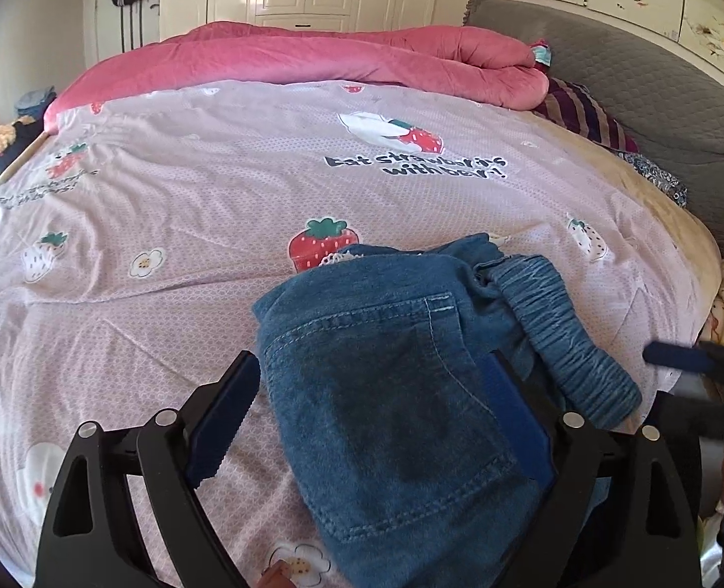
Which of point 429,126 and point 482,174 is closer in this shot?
point 482,174

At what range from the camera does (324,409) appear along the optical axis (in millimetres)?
125

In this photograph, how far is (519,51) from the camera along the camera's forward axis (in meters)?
0.771

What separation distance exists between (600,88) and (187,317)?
1.666 m

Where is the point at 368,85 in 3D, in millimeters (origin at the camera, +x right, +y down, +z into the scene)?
(12, -460, 571)

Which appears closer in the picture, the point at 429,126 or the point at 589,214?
the point at 589,214

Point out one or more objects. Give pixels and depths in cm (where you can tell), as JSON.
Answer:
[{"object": "blue denim pants", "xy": [399, 387], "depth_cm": 13.2}, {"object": "pink strawberry-print bed cover", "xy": [178, 196], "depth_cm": 26.3}, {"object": "pink quilt", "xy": [319, 61], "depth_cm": 53.1}, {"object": "grey headboard", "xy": [670, 91]}]

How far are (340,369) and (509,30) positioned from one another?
206.3 centimetres

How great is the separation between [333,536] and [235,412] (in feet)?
0.241

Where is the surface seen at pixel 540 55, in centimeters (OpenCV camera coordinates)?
(90.3, -118.9, 100.9)

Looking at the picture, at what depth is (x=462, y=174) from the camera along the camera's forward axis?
35.4 cm

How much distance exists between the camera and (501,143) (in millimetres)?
439

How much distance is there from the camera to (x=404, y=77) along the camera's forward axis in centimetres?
60.0

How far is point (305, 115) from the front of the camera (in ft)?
1.351

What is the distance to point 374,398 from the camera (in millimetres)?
128

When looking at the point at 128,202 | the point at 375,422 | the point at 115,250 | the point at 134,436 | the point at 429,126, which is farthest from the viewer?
the point at 429,126

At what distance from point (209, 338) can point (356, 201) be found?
0.608ft

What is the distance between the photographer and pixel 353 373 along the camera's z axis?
0.133m
